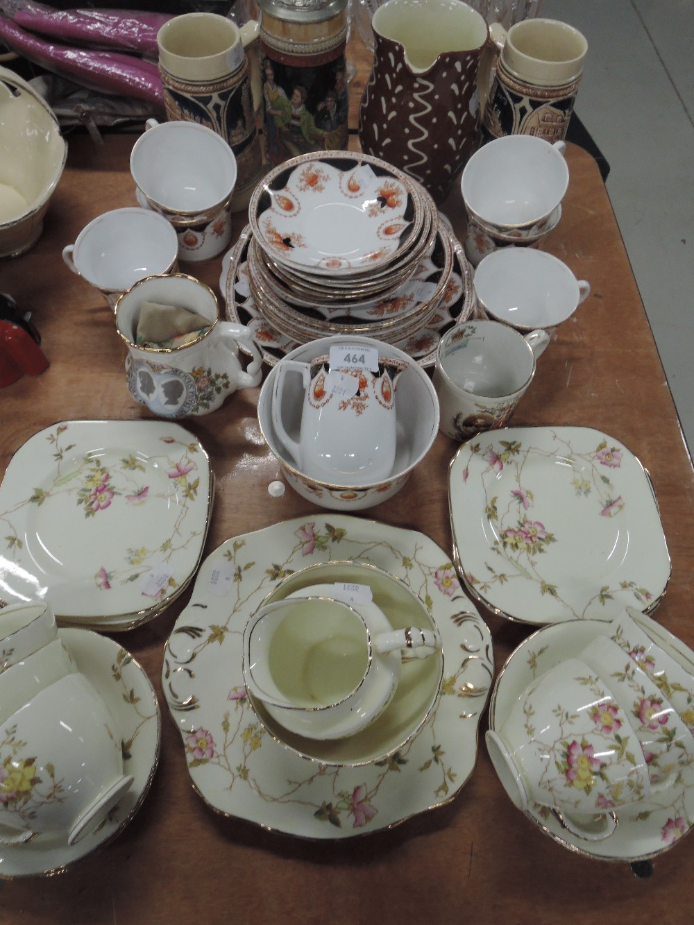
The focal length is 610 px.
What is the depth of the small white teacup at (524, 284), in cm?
77.8
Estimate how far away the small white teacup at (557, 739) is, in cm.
46.8
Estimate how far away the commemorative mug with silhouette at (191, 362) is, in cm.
66.6
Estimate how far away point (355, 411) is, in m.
0.627
